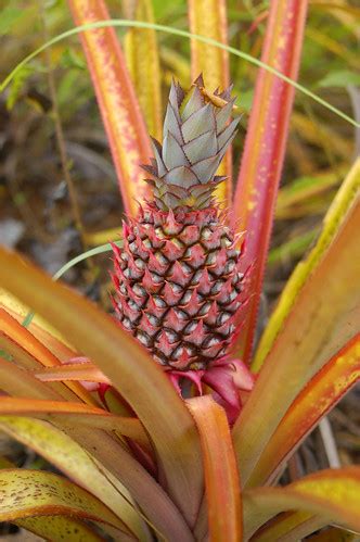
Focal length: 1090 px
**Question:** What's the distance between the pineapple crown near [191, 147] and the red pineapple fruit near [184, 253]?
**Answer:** Approx. 8.6 centimetres.

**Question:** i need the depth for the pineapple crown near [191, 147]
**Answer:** Approx. 77.4 centimetres.

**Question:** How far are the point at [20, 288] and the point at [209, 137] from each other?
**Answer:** Approx. 21.1 centimetres.

